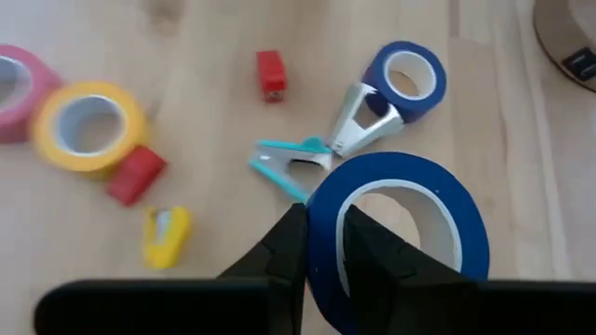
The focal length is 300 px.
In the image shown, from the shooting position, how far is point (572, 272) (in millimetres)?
233

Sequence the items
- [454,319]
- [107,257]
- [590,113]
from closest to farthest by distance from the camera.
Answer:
[454,319] < [107,257] < [590,113]

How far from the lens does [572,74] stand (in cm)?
28.2

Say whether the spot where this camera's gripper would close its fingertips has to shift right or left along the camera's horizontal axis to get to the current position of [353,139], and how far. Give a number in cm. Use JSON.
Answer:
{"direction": "right", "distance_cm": 3.1}

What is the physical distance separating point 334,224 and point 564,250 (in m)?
0.25

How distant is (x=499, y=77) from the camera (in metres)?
0.28

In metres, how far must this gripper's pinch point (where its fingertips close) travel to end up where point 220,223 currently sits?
0.12

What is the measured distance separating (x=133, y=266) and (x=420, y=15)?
0.32 metres

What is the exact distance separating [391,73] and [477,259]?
0.16m

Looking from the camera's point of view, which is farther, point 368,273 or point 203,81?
point 203,81

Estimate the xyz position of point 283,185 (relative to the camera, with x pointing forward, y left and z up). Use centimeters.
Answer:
(20.4, 0.9, -1.3)

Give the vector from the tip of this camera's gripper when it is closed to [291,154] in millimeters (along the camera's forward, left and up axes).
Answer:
(102, 14, 27)

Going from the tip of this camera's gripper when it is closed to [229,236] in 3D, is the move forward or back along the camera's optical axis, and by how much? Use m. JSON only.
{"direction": "forward", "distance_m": 0.096}

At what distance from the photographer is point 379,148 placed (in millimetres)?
239

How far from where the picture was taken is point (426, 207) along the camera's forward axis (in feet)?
0.39

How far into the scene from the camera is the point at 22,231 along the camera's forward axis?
188 mm

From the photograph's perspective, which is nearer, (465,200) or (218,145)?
(465,200)

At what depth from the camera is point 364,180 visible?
108 millimetres

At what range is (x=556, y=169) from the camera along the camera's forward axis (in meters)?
0.26

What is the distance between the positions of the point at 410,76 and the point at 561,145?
0.514ft

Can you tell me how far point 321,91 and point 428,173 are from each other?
0.15m

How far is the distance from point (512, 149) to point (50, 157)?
341 millimetres

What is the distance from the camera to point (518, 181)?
0.25m

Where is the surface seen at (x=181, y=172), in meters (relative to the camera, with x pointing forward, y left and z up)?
(0.212, 0.081, -0.004)

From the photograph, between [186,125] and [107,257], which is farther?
[186,125]

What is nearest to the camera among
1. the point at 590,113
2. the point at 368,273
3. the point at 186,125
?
the point at 368,273

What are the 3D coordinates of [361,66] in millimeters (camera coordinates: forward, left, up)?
(258, -56, 85)
